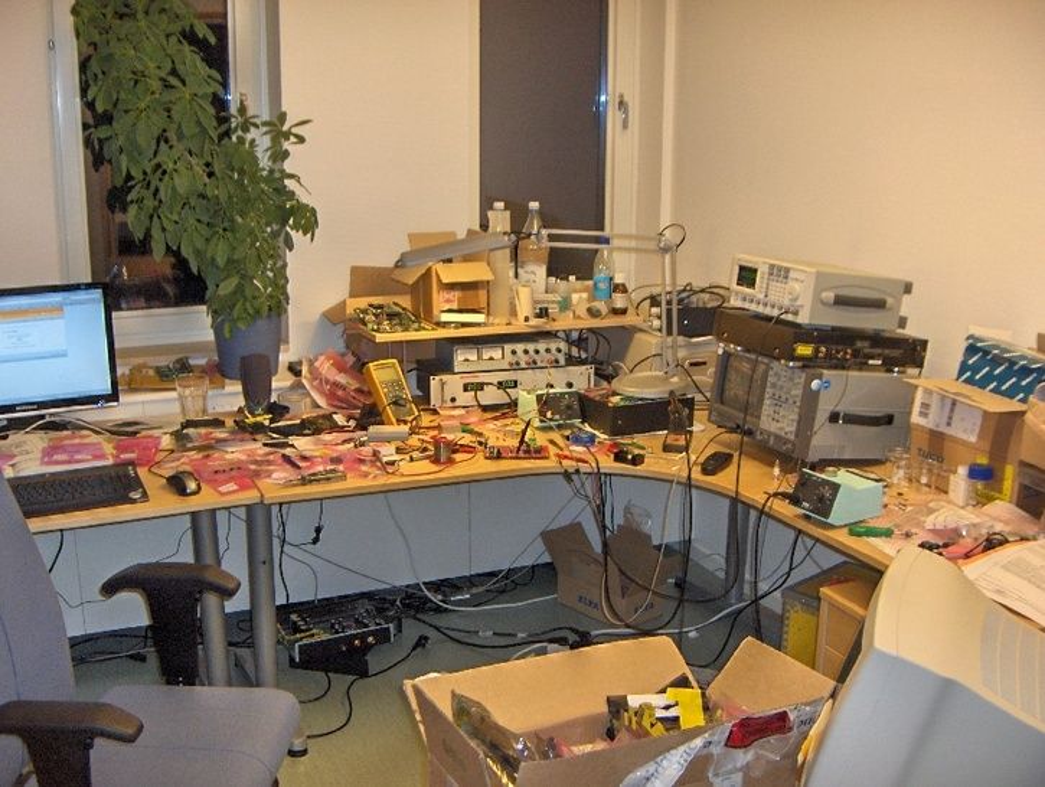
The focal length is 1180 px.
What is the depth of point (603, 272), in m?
3.474
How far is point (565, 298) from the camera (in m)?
3.365
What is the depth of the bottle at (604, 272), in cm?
350.4
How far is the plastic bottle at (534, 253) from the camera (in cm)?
336.1
